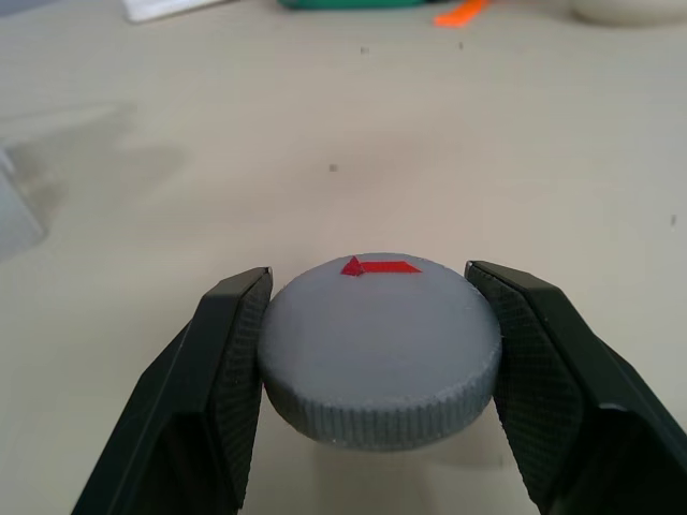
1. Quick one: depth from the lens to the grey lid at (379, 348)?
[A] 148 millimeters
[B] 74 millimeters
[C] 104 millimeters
[B]
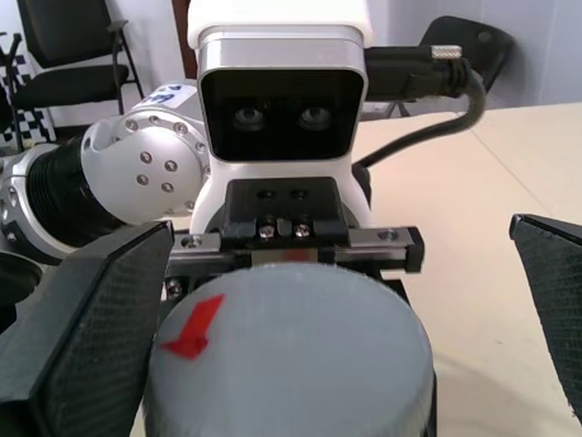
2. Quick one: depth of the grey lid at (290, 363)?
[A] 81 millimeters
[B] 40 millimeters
[A]
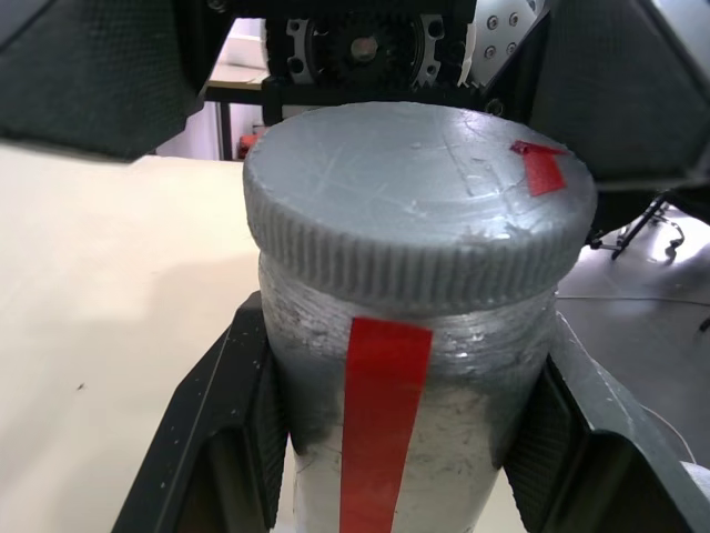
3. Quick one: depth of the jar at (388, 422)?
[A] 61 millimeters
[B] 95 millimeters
[A]
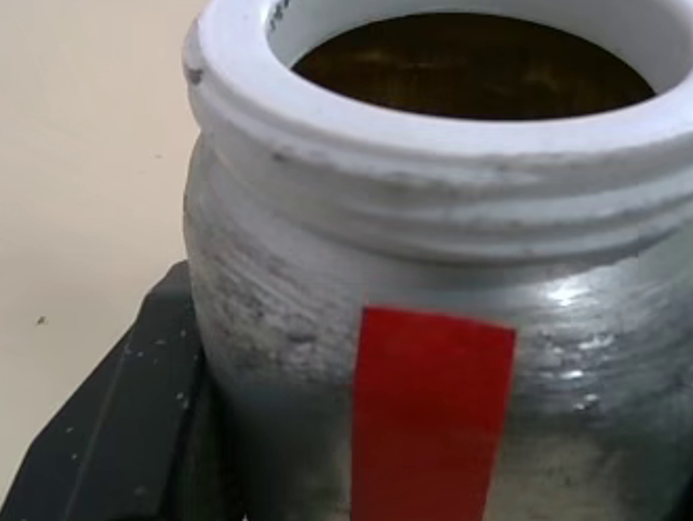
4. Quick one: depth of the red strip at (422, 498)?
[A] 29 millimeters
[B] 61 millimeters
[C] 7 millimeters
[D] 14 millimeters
[B]
